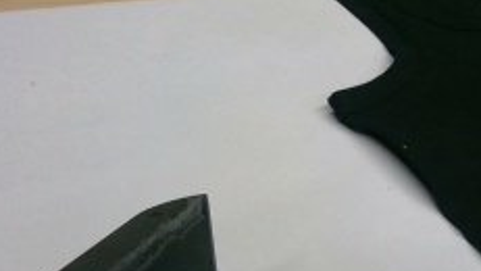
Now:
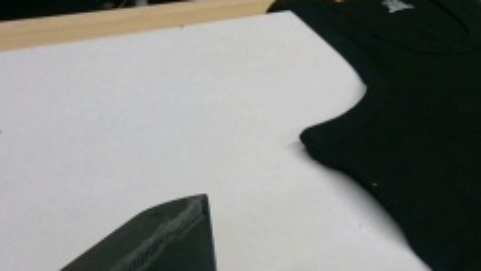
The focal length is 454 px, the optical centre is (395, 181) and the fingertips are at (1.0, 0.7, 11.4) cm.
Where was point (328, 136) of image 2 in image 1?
[356, 101]
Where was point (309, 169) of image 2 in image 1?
[337, 132]
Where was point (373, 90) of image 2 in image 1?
[401, 61]
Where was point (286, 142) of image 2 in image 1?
[314, 106]
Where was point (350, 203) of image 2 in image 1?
[378, 165]
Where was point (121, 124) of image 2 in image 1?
[151, 81]
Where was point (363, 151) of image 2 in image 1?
[391, 116]
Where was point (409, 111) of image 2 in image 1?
[436, 82]
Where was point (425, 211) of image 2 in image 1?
[454, 176]
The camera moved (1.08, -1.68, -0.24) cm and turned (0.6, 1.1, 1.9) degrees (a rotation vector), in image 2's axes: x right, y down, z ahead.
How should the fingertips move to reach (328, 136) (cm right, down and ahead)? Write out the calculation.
Same point in image 1: (356, 101)
Lens distortion: small
With the camera's turn undone = (356, 101) rotated by (-0.6, -1.1, -1.9) degrees = (345, 107)
Shift in y = 107 − 136 = -29 px
Pixels from centre = 107 − 181 = -74 px
Depth = (focal length × move down − pixels from centre × move ahead) ÷ shift = (454 × (-1.68) − (-74) × (-0.24)) ÷ (-29) = (-762.72 − 17.76) ÷ (-29) = -780.48 ÷ (-29) = 26.9 cm
Right of the camera = (x − centre x) × depth ÷ focal length = (328 − 395) × 26.9 ÷ 454 = -4.0 cm
Down from the camera = (y − centre y) × depth ÷ focal length = (136 − 181) × 26.9 ÷ 454 = -2.7 cm
Offset = (right, down, depth) − fingertips = (-4.0, -2.7, 26.9) − (1.0, 0.7, 11.4) = (-5.0, -3.4, 15.5) cm
Would the fingertips close on that exact spot? no
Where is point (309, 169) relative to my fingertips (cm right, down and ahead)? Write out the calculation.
Same point in image 1: (337, 132)
Lens distortion: small
With the camera's turn undone = (337, 132) rotated by (-0.6, -1.1, -1.9) degrees = (327, 139)
Shift in y = 139 − 169 = -30 px
Pixels from centre = 139 − 181 = -42 px
Depth = (focal length × move down − pixels from centre × move ahead) ÷ shift = (454 × (-1.68) − (-42) × (-0.24)) ÷ (-30) = (-762.72 − 10.08) ÷ (-30) = -772.8 ÷ (-30) = 25.8 cm
Right of the camera = (x − centre x) × depth ÷ focal length = (309 − 395) × 25.8 ÷ 454 = -4.9 cm
Down from the camera = (y − centre y) × depth ÷ focal length = (169 − 181) × 25.8 ÷ 454 = -0.7 cm
Offset = (right, down, depth) − fingertips = (-4.9, -0.7, 25.8) − (1.0, 0.7, 11.4) = (-5.9, -1.4, 14.4) cm
Would the fingertips close on that exact spot? no
